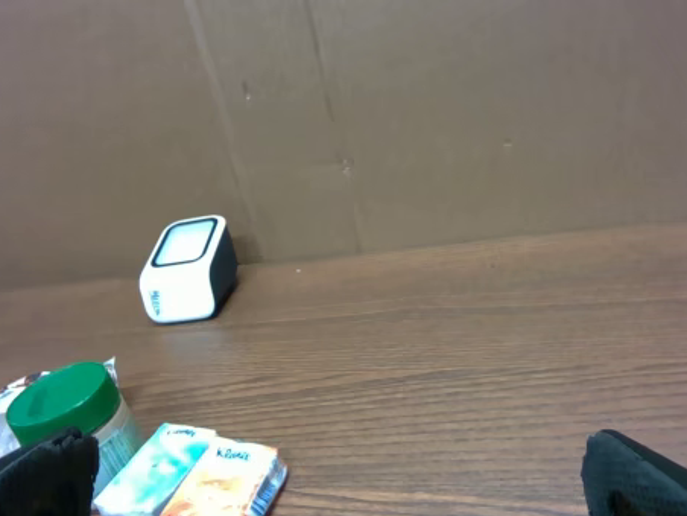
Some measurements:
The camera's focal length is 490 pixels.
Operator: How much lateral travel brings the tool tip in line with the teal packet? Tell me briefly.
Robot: Should be 14 cm to the left.
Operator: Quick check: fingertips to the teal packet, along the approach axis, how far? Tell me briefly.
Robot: Around 15 cm forward.
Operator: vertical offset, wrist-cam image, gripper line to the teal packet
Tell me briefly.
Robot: Offset is 19 cm down.
